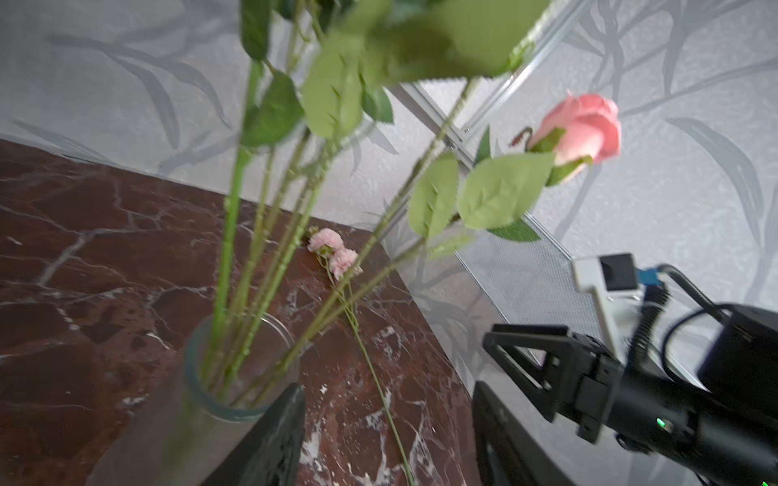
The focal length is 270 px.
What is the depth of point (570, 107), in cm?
18.8
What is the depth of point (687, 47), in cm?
56.2
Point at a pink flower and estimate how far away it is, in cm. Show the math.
Position in the image: (325, 237)
Opposite edges: (308, 241), (341, 238)
Size in pixels = sqrt((341 - 308)^2 + (241 - 238)^2) = 33 px
Real size: about 7.1 cm
Distance = focal length * real size / size in pixels = 270 * 7.1 / 33 = 58.1 cm
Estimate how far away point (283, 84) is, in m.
0.106
